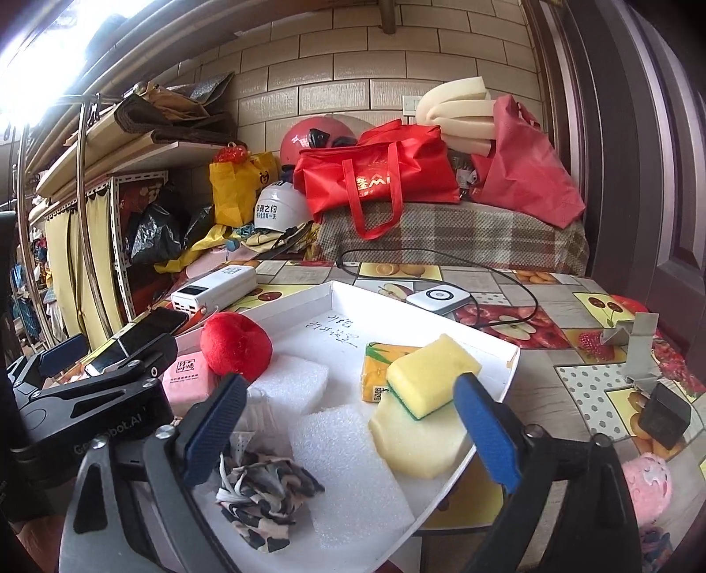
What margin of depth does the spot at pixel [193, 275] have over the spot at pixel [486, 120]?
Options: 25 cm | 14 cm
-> 25 cm
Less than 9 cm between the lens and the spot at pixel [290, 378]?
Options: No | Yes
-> No
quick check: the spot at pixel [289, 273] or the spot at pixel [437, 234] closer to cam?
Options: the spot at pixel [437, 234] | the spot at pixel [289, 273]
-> the spot at pixel [289, 273]
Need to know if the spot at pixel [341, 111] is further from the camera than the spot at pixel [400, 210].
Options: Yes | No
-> Yes
